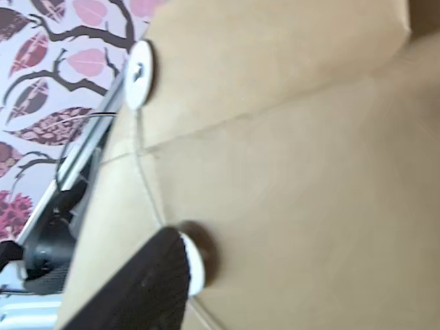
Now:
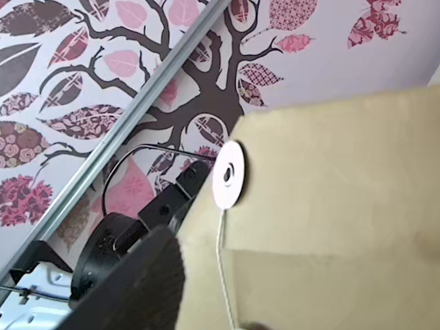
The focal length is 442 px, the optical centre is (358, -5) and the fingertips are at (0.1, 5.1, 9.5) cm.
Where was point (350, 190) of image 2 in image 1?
[255, 45]
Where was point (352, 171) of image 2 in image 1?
[256, 27]
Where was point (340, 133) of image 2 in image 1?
out of view
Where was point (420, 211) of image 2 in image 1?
[321, 40]
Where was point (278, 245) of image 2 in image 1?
[191, 125]
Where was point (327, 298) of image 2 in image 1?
[251, 169]
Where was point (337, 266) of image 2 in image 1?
[255, 132]
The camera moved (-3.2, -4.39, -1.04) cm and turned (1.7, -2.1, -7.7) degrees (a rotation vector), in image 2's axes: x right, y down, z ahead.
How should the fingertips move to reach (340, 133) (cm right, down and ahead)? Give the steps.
In image 1: out of view, so can't triangulate
Depth by eye: about 15.7 cm
Right of the camera: about -0.6 cm
Down from the camera: about 4.6 cm
Offset = (right, down, depth) - fingertips = (-0.6, 4.6, 15.7) - (0.1, 5.1, 9.5) = (-0.7, -0.5, 6.2) cm
Between the fingers? no
